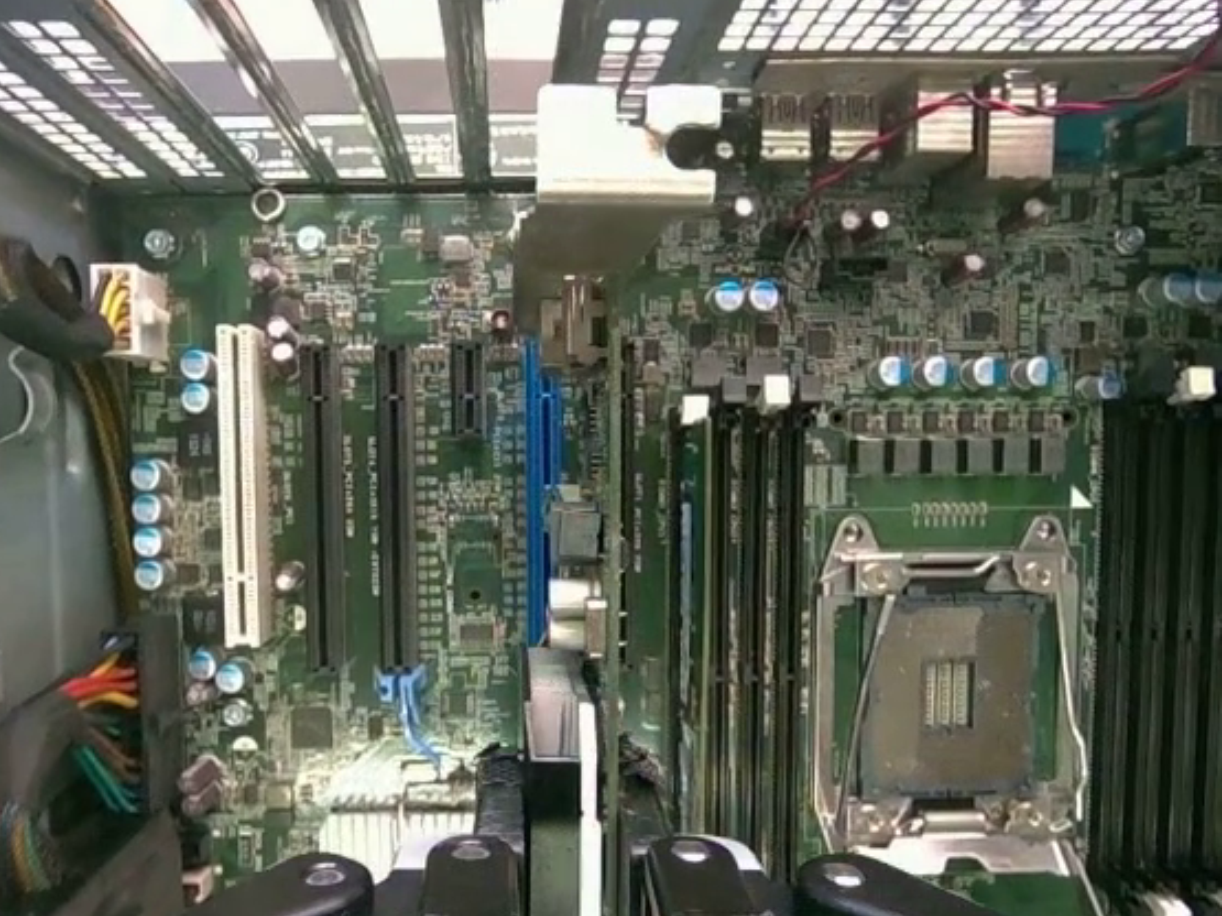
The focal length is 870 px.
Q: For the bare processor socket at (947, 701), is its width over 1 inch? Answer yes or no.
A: yes
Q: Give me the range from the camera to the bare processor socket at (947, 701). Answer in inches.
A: Roughly 9.8 inches from the viewpoint.
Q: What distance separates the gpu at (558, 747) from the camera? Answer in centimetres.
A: I'd say 13.3 centimetres.
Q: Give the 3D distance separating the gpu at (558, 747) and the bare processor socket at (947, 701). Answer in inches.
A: Close to 6.5 inches.
